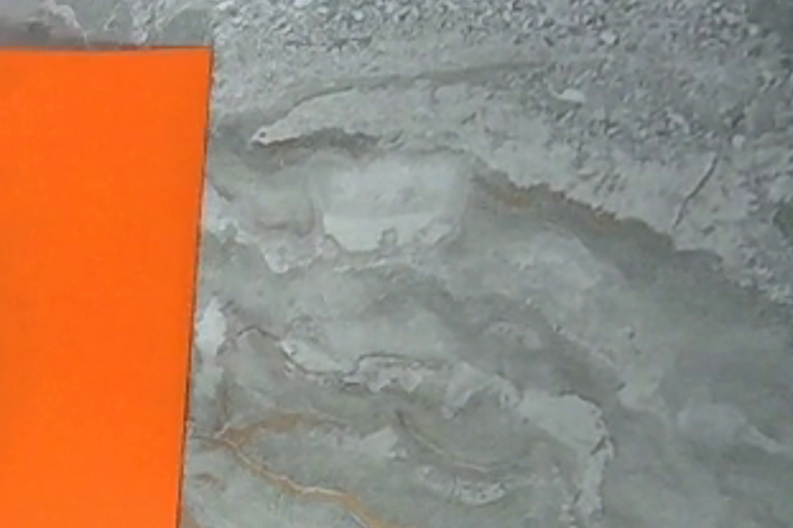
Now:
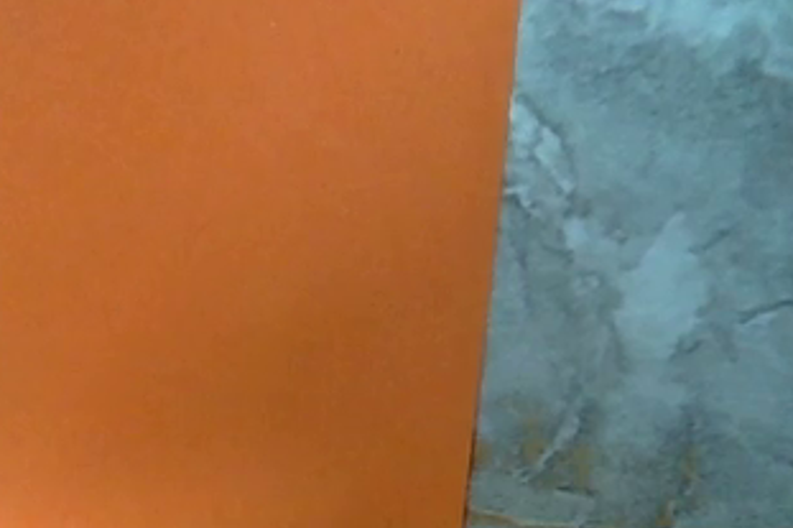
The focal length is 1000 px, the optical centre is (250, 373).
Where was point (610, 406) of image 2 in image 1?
[196, 379]
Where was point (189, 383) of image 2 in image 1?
[24, 396]
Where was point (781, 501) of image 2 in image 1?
[258, 407]
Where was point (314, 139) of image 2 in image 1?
[78, 279]
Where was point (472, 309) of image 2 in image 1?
[143, 346]
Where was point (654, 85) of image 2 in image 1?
[202, 248]
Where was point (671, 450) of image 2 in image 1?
[220, 394]
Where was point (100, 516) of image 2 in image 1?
out of view
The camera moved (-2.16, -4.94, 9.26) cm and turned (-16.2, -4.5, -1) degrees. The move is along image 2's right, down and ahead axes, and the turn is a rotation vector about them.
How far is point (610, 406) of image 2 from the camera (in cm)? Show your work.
In image 1: (196, 379)
Lens distortion: small
With the camera's turn undone = (196, 379) rotated by (16.2, 4.5, 1) degrees = (277, 89)
Disparity in x = 277 - 610 = -333 px
Pixels from centre = 277 - 250 = 27 px
Depth = (focal length × move right - pixels from centre × move ahead) / disparity = (1000 × (-2.16) - 27 × 9.26) / (-333) = (-2160 - 250.02) / (-333) = -2410.02 / (-333) = 7.2 cm
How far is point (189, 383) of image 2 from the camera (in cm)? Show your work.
In image 1: (24, 396)
Lens distortion: small
With the camera's turn undone = (24, 396) rotated by (16.2, 4.5, 1) degrees = (102, 106)
Disparity in y = 106 - 383 = -277 px
Pixels from centre = 106 - 373 = -267 px
Depth = (focal length × move down - pixels from centre × move ahead) / disparity = (1000 × (-4.94) - (-267) × 9.26) / (-277) = (-4940 - (-2472.42)) / (-277) = -2467.58 / (-277) = 8.9 cm
